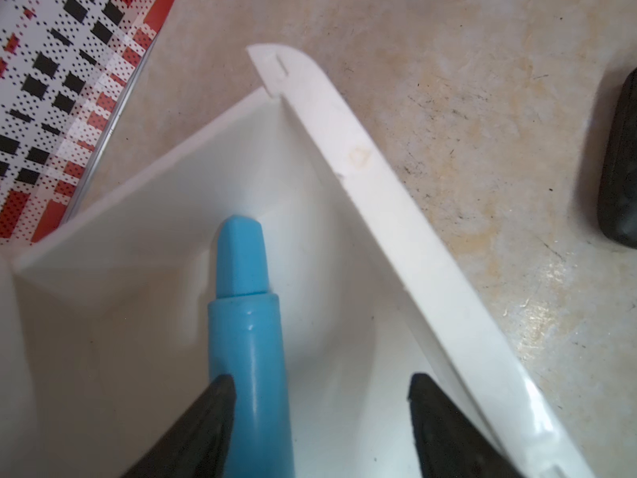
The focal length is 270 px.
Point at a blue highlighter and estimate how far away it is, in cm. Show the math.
Location: (246, 351)
Opposite edges: (208, 351), (282, 344)
Size in pixels = √((282 − 208)² + (351 − 344)²) = 74 px
Real size ≈ 3.0 cm
Distance = focal length × real size ÷ size in pixels = 270 × 3.0 ÷ 74 = 10.9 cm
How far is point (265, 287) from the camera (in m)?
0.125
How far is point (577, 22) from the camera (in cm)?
27.5
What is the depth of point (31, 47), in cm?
33.6
